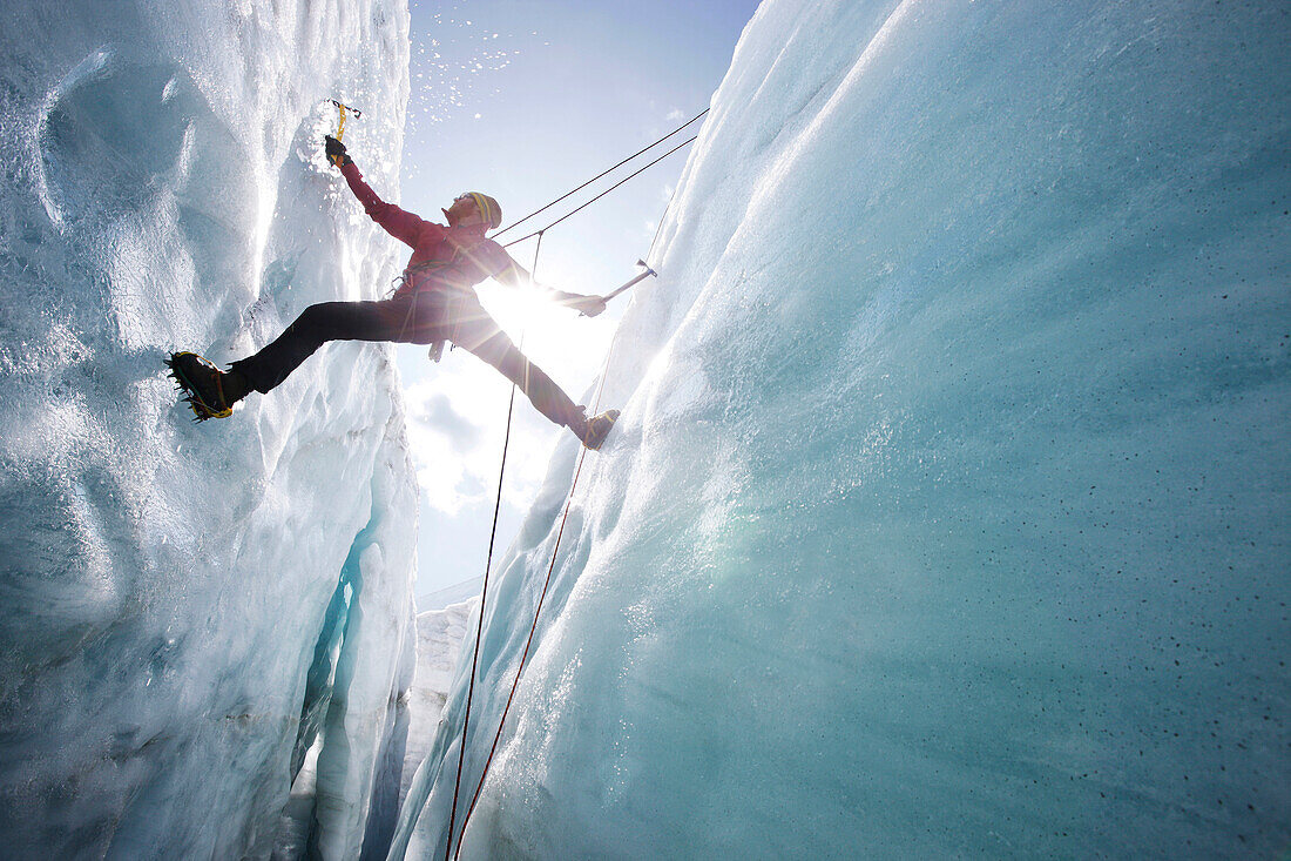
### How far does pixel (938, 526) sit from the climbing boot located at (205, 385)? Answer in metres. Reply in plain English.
Roughly 2.11 m in a straight line.

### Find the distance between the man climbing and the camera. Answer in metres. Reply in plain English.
That's 2.29 m.

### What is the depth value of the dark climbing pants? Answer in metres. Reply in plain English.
Roughly 2.33 m.

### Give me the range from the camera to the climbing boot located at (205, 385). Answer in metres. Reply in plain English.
I'd estimate 1.83 m.

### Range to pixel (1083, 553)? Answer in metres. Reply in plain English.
It's roughly 1.10 m from the lens.

